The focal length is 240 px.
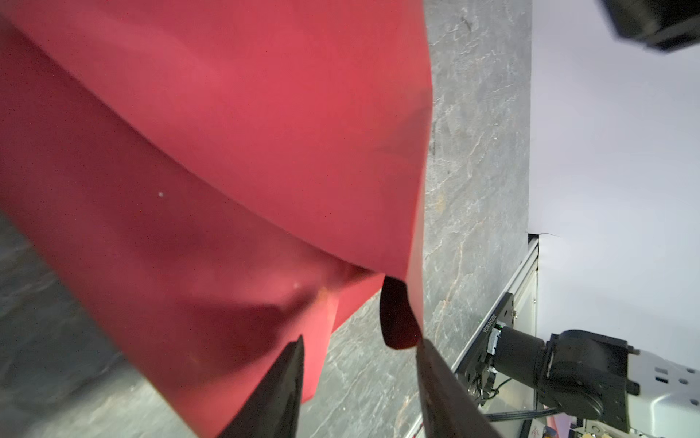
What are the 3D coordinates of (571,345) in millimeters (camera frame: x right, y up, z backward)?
(269, -150, -304)

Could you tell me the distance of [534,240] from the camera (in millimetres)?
570

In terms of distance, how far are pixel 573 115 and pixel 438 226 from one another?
0.45 meters

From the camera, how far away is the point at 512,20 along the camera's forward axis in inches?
13.88

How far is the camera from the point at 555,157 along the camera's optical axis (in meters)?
0.51

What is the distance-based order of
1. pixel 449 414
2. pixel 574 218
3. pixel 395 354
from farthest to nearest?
pixel 574 218 > pixel 395 354 > pixel 449 414

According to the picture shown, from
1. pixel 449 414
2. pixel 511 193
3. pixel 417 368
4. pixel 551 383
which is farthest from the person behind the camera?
pixel 511 193

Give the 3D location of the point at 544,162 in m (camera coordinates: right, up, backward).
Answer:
(0.407, 0.106, -0.528)

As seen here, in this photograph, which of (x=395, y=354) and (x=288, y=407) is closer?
(x=288, y=407)

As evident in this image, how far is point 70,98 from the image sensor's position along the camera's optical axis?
6.6cm

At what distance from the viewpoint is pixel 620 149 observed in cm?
44.7

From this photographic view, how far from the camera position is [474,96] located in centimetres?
28.5

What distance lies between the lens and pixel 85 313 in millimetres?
86

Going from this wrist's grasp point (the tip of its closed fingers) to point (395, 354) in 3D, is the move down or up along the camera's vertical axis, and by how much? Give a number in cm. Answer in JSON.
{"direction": "down", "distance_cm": 6.3}

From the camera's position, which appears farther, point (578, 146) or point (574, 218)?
point (574, 218)

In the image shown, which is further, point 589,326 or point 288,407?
point 589,326

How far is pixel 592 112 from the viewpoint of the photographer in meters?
0.46

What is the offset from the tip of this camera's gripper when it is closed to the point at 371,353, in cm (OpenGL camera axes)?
(1.4, -5.0, -9.9)

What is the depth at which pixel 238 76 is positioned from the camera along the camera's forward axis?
9.3cm

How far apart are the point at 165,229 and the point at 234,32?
0.234ft

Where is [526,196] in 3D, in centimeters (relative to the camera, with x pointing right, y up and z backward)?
(33.2, 3.5, -47.4)

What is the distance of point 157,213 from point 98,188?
0.01 meters

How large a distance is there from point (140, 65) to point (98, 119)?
1.9 cm

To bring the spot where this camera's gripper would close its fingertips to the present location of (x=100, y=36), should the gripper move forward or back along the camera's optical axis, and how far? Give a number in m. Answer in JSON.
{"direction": "back", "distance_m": 0.025}

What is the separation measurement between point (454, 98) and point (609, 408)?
0.35 metres

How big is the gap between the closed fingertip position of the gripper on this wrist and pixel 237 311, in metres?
0.05

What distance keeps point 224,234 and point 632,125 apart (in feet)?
2.13
